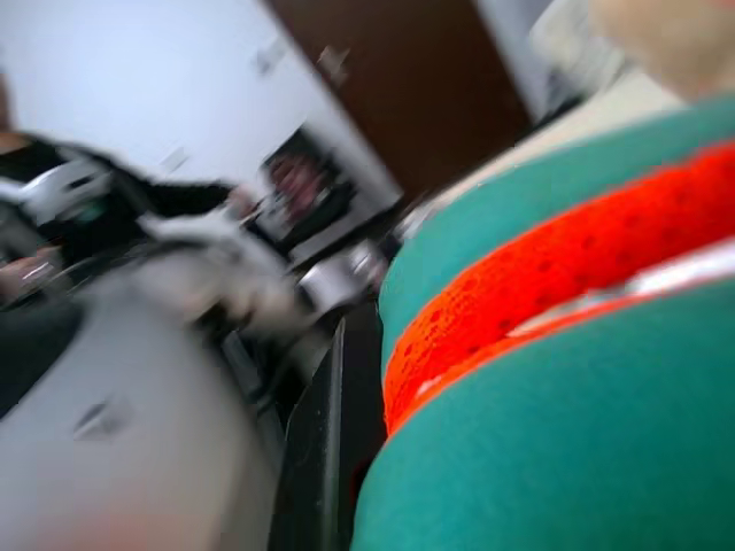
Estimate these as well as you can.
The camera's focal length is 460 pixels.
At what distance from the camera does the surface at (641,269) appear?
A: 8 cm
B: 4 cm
A
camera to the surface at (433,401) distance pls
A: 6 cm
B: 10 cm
A
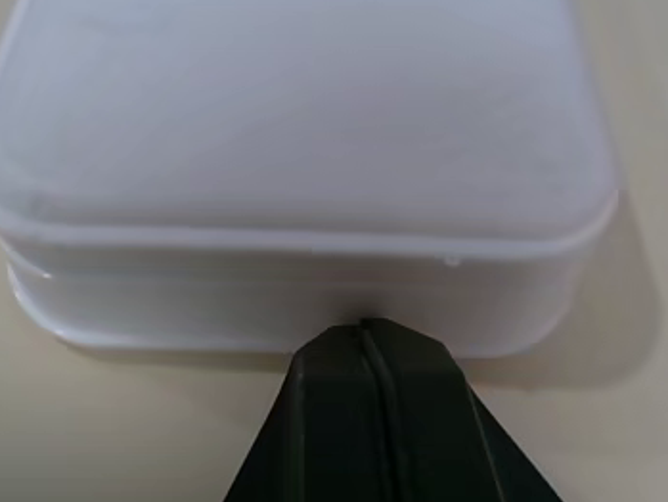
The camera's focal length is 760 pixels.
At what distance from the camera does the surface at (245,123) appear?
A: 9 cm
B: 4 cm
A
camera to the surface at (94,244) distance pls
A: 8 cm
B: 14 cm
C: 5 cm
A
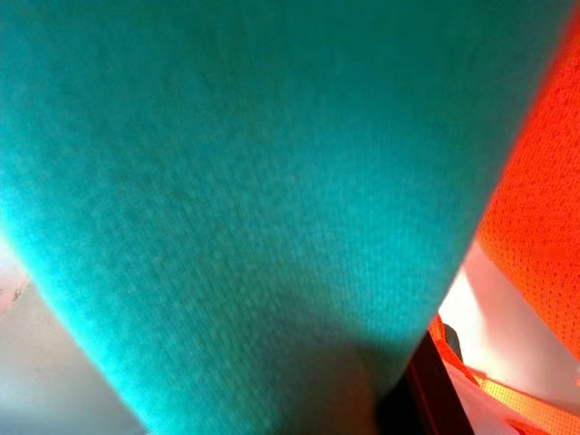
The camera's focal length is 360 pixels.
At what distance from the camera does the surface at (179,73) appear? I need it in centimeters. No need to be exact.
5 cm.
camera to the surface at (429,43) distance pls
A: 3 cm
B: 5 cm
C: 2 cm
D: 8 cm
B
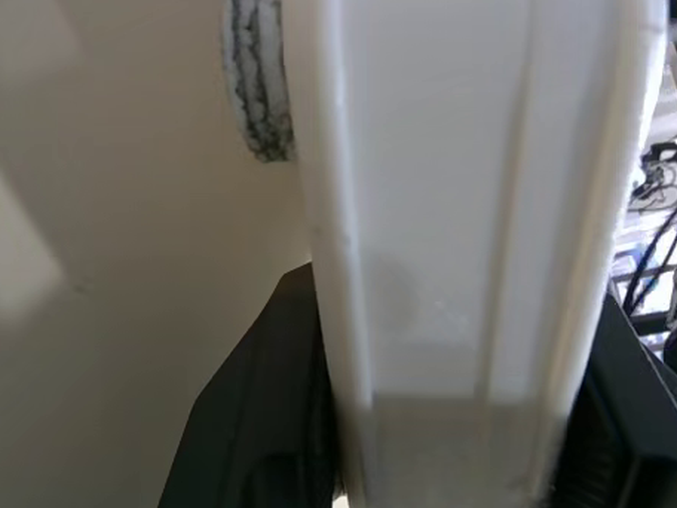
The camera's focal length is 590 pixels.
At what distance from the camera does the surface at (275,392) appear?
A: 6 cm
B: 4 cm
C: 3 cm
A
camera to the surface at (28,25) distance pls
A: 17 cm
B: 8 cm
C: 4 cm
B
